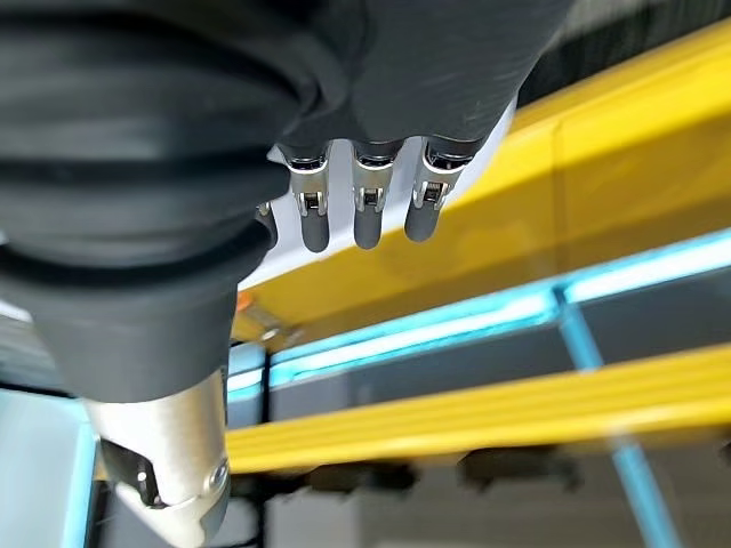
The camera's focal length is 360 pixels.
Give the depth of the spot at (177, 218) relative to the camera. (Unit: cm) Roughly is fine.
5 cm
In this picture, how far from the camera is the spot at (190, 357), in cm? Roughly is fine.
7 cm
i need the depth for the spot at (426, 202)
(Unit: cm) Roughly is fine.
15 cm
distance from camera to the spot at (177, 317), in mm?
62 mm
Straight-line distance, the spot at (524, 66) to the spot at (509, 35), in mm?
13 mm
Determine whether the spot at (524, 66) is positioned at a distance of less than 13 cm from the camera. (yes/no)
yes
